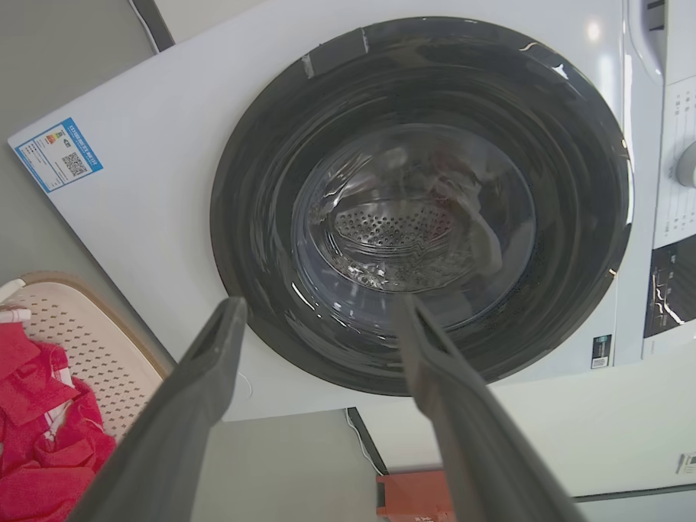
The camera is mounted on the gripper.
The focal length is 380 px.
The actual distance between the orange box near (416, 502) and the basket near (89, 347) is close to 152.1cm.
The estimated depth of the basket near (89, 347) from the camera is 45.6cm.
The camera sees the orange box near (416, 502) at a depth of 154.5cm.
